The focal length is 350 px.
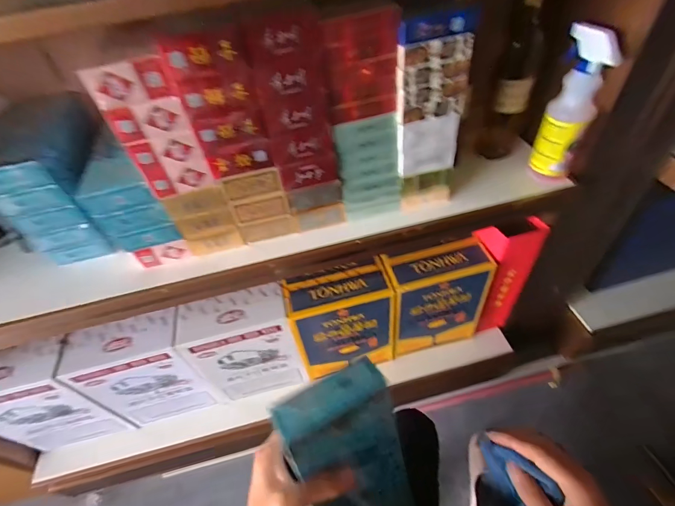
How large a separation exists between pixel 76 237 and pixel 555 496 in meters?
0.729

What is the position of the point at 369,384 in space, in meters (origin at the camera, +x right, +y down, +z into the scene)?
(0.026, 0.108, 0.289)

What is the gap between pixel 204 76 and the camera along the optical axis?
0.411 meters

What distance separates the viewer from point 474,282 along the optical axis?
836 mm

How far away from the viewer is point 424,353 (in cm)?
103.7

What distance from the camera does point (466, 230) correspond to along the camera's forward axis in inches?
32.13

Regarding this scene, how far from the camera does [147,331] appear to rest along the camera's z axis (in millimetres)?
760

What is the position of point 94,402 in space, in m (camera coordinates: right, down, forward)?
(-0.555, 0.341, 0.802)

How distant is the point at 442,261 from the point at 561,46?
455 millimetres

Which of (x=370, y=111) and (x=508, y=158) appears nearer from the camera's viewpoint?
(x=370, y=111)

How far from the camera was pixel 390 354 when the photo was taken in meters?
0.968

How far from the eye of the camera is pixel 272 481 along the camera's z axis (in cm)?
29.1

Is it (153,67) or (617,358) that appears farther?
(617,358)

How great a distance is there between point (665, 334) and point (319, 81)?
1.178 meters

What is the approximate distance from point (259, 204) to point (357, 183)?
16.5 centimetres

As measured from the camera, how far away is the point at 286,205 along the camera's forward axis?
578 mm

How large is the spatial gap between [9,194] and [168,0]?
384 millimetres

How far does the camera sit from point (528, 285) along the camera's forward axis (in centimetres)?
119.2

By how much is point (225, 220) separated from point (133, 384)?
50.1 centimetres

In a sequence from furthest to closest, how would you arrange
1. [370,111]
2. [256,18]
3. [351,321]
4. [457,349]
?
[457,349] > [351,321] > [370,111] > [256,18]

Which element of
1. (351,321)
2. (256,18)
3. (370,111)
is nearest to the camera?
(256,18)

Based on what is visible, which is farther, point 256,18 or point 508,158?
point 508,158

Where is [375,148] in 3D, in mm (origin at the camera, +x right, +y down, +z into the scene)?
(60, -165, 553)
